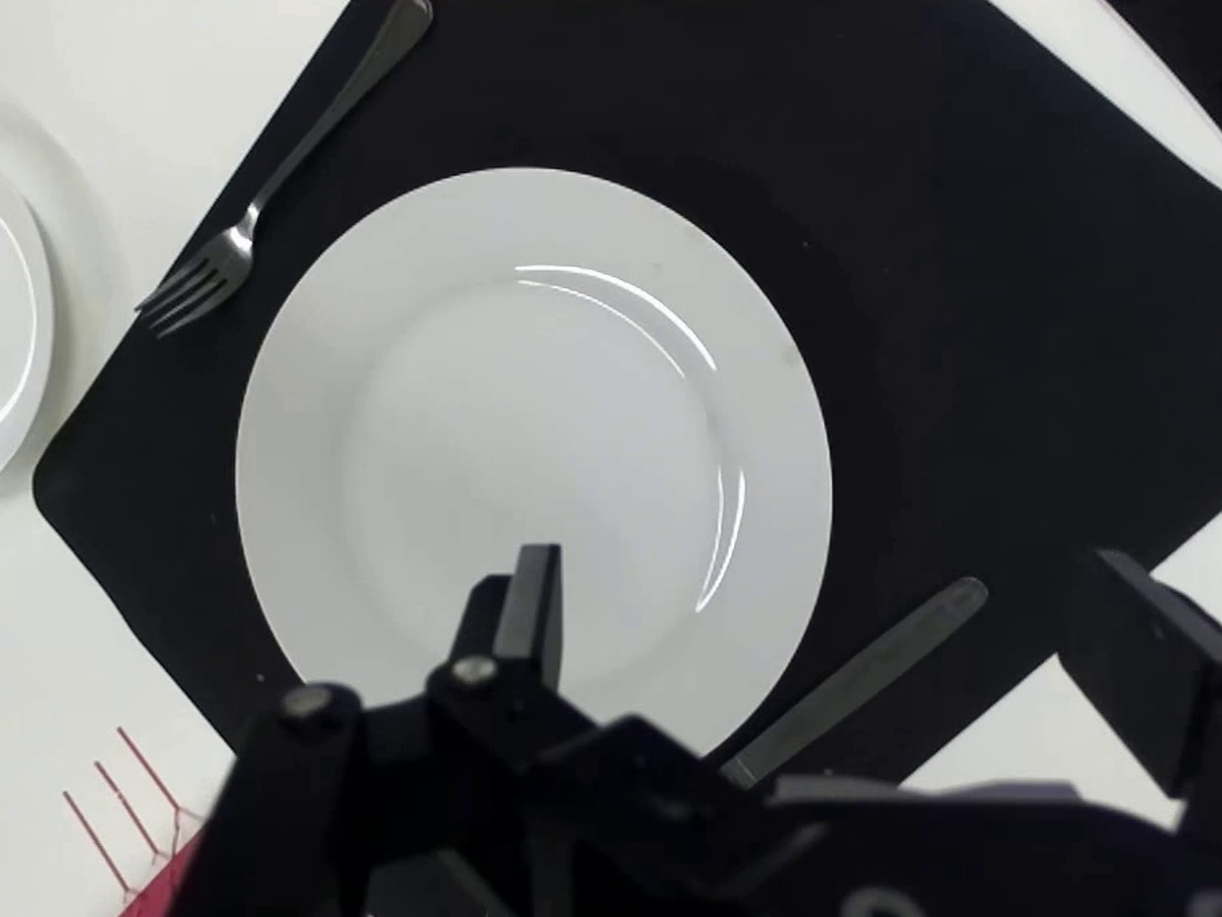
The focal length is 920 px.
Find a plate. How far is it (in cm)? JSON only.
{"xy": [536, 426], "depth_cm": 36.3}
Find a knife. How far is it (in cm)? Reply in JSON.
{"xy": [858, 680], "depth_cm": 33.9}
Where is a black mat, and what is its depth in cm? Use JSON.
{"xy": [923, 252], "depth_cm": 32.5}
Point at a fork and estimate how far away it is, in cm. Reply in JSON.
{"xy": [295, 161], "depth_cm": 38.7}
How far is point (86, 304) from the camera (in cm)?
43.5
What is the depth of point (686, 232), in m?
0.328
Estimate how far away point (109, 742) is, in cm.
45.1
